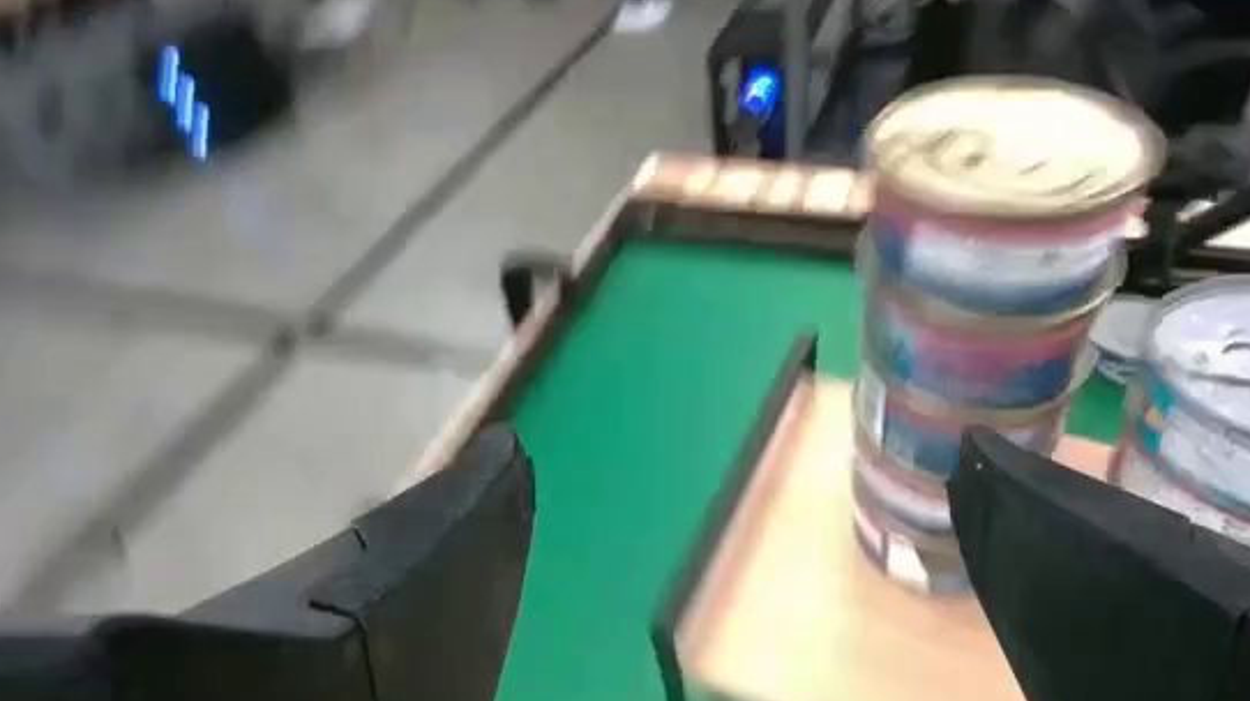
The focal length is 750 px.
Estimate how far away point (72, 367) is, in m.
2.359
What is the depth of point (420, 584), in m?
0.068
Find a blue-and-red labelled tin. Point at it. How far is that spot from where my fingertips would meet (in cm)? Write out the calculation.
Where the fingertips would meet: pixel (741, 470), depth ≈ 11.0 cm
Blue-and-red labelled tin: pixel (990, 363), depth ≈ 24.1 cm
Forward = object depth - fingertip depth = 24.1 - 11.0 = 13.1 cm
Right of the fingertips ≈ 9.3 cm
Down from the fingertips ≈ -1.2 cm
Total distance = sqrt(forward^2 + right^2 + down^2) = sqrt(13.1^2 + 9.3^2 + (-1.2)^2) = 16.1 cm
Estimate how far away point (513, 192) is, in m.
2.844
